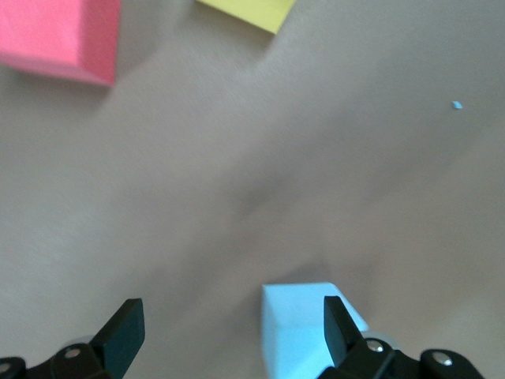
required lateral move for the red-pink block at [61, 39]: left
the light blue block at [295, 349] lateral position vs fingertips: right by 3.7 cm
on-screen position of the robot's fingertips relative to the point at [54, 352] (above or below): above
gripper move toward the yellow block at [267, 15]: right by 2.0 cm, up by 16.9 cm and forward by 5.5 cm
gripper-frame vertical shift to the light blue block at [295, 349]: down by 4.6 cm
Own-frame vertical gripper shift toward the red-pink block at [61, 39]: up
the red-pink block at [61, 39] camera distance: 16.0 cm
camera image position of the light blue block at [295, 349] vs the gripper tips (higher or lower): lower
